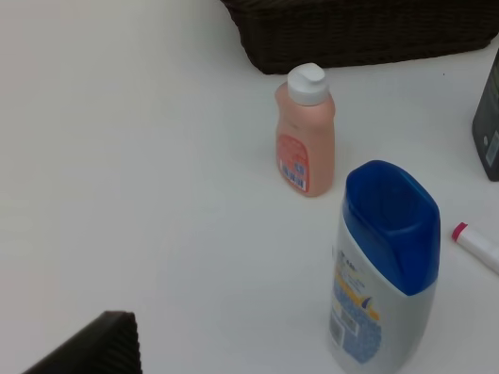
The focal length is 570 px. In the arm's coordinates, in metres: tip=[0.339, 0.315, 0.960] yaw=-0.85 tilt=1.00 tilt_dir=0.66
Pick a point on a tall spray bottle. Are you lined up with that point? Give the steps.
Tall spray bottle: pixel (382, 269)
Going straight down, the gripper lands: below the image
Gap right in the image ≈ 0.041 m
Gap up in the image ≈ 0.072 m
Image right, in the arm's axes = (cos(yaw), sin(yaw)) = (cos(-0.85), sin(-0.85)) = (0.660, -0.751)
Image up, in the arm's axes = (-sin(yaw), cos(yaw)) = (0.751, 0.660)
Move = gap right × image right + gap up × image up = 0.041 × (0.660, -0.751) + 0.072 × (0.751, 0.660) = (0.081, 0.017) m
Target = tip + move = (0.339, 0.315) + (0.081, 0.017) = (0.420, 0.332) m
Distance to move = √(0.081² + 0.017²) = 0.083 m
Lined up (within 0.02 m)? 0.083 ≥ 0.02, so no
